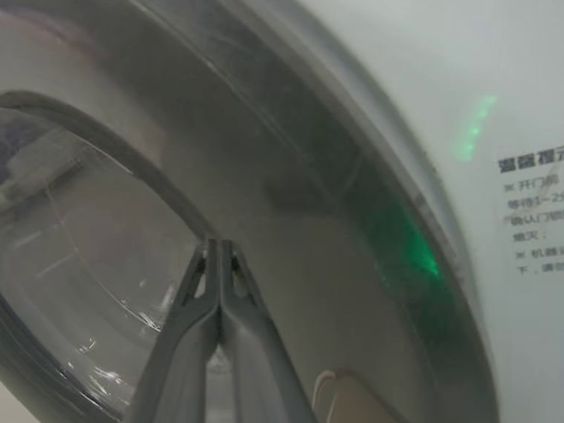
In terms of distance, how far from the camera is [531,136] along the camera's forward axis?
4.04 inches

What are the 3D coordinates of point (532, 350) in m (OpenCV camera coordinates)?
(0.079, 0.044, 0.132)

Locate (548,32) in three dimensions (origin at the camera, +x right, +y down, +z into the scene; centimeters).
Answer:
(6.1, -4.1, 9.1)

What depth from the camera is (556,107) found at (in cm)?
9.8

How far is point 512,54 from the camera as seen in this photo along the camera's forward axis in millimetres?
95

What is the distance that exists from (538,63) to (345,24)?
4.6cm

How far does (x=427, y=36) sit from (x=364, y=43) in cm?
1.5

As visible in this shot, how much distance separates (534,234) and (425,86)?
0.052 meters

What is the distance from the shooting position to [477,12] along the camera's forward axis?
0.302 feet

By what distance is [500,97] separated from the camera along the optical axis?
0.100 meters

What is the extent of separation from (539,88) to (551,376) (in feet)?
0.312

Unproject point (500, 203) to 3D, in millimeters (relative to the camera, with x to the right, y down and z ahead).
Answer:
(60, -3, 113)

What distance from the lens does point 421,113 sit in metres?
0.107

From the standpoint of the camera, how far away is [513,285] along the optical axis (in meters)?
0.124

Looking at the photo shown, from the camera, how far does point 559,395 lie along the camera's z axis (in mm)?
138

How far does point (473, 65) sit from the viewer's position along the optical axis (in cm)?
9.8
